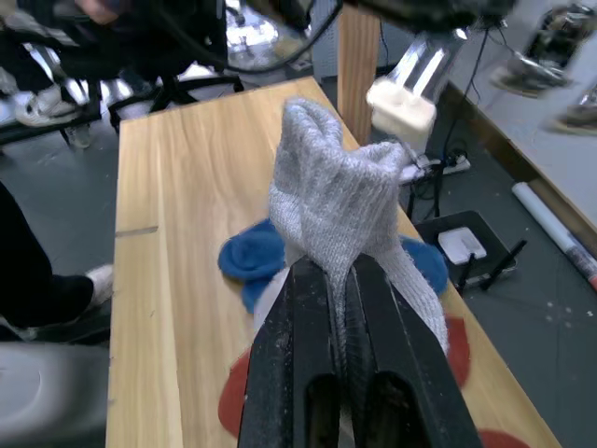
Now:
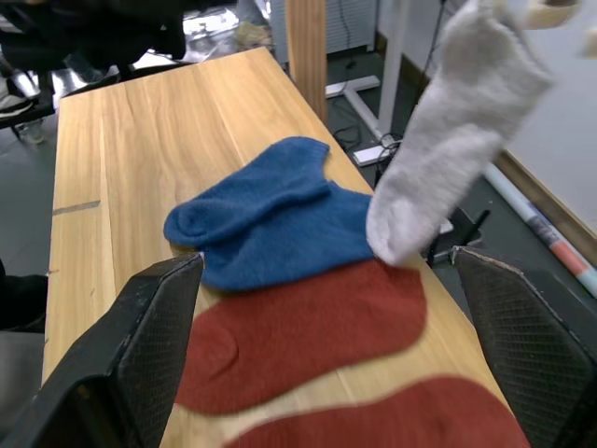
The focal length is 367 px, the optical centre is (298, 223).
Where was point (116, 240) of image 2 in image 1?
[173, 266]
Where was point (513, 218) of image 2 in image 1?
[550, 248]
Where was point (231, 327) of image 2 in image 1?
hidden
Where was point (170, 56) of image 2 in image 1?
[212, 68]
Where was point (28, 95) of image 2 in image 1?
[79, 102]
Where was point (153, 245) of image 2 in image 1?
[207, 274]
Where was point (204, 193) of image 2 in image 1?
[256, 226]
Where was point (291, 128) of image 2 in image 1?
hidden
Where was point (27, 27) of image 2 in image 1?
[85, 42]
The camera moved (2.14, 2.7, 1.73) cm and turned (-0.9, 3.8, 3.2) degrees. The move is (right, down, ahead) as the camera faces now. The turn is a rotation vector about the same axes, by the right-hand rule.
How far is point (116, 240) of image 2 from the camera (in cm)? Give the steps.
Match in image 1: (173, 266)
Lens distortion: small
Corrected for the turn = (173, 266) rotated by (0.9, -3.8, -3.2) degrees = (148, 269)
Parallax in x = 148 - 116 = 32 px
Pixels from centre = 148 - 298 = -150 px
Depth = (focal length * move right - pixels from centre * move ahead) / parallax = (367 * 2.14 - (-150) * 1.73) / 32 = (785.38 - (-259.5)) / 32 = 1044.88 / 32 = 32.7 cm
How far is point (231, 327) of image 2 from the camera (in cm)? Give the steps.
Match in image 1: hidden, so can't triangulate
Depth by eye ≈ 24.7 cm
